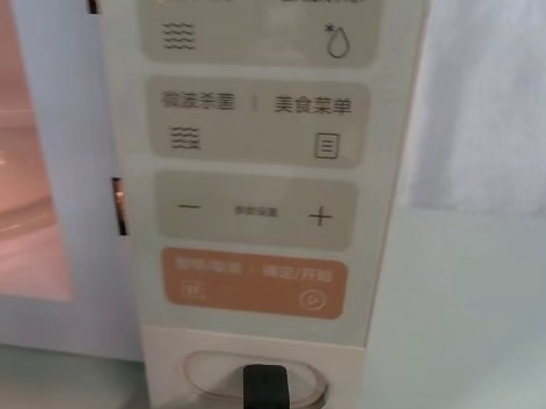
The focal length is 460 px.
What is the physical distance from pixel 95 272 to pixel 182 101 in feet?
0.282

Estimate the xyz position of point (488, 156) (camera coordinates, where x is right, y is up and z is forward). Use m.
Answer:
(0.206, 0.045, 0.453)

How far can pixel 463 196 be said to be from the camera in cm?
47.4

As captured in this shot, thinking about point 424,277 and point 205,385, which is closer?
point 205,385

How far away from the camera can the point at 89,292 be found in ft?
0.593

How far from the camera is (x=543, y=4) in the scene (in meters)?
0.392

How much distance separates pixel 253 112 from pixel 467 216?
31.6cm

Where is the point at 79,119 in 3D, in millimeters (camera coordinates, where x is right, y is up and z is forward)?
(-56, 24, 128)

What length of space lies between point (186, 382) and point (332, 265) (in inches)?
3.10

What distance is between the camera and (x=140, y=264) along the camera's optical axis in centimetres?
14.7

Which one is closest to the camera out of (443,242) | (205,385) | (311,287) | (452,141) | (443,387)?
(311,287)

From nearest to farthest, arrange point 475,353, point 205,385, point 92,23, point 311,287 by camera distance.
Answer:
point 92,23 → point 311,287 → point 205,385 → point 475,353

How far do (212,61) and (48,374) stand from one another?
183 mm

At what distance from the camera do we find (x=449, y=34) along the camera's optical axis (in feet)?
1.348

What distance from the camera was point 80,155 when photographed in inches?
5.26

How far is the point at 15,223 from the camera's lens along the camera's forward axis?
248 mm

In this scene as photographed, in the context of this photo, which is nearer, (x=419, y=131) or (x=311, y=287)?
(x=311, y=287)

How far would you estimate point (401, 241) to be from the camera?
346 millimetres

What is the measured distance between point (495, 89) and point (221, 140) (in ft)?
1.242

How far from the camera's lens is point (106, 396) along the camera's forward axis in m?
0.206

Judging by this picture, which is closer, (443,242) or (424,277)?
(424,277)

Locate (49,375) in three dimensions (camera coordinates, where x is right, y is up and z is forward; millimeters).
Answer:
(-110, -85, 214)
